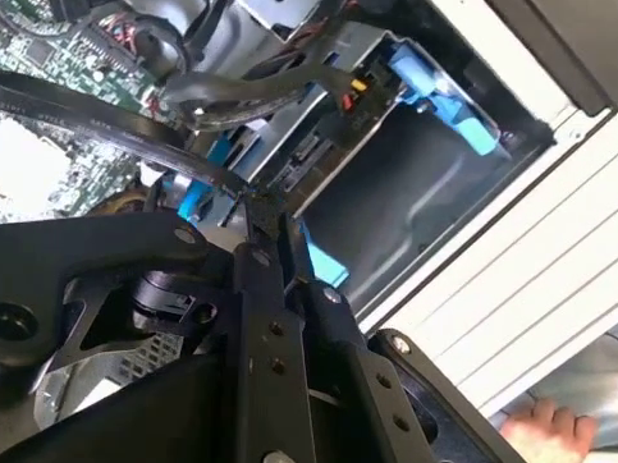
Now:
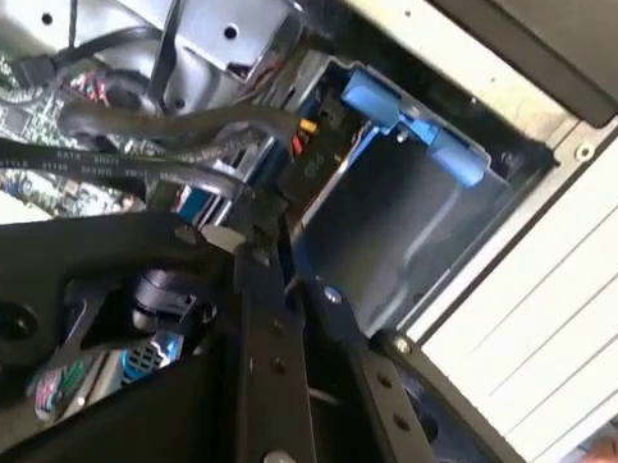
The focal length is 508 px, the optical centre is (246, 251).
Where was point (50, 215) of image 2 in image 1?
[61, 150]
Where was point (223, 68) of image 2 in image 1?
[268, 27]
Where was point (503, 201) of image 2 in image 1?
[504, 171]
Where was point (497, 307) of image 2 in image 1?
[458, 276]
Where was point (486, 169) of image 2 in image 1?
[496, 142]
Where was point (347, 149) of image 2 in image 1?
[383, 111]
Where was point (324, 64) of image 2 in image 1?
[380, 35]
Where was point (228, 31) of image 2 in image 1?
out of view
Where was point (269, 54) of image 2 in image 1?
[311, 20]
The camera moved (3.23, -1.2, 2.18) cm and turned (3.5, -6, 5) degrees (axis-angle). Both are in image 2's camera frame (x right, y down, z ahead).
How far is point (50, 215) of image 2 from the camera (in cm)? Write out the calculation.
In image 1: (61, 150)
Lens distortion: small
Corrected for the turn = (61, 150) rotated by (-3.5, 6, -5) degrees = (114, 198)
Shift in x = 114 - 50 = 64 px
Pixels from centre = 114 - 246 = -132 px
Depth = (focal length · move right - pixels from centre · move ahead) / shift = (508 · 3.23 - (-132) · 2.18) / 64 = (1640.84 - (-287.76)) / 64 = 1928.6 / 64 = 30.1 cm
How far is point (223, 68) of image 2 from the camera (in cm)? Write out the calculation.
In image 1: (268, 27)
Lens distortion: small
Corrected for the turn = (268, 27) rotated by (-3.5, 6, -5) degrees = (302, 58)
Shift in x = 302 - 223 = 79 px
Pixels from centre = 302 - 246 = 56 px
Depth = (focal length · move right - pixels from centre · move ahead) / shift = (508 · 3.23 - 56 · 2.18) / 79 = (1640.84 - 122.08) / 79 = 1518.76 / 79 = 19.2 cm
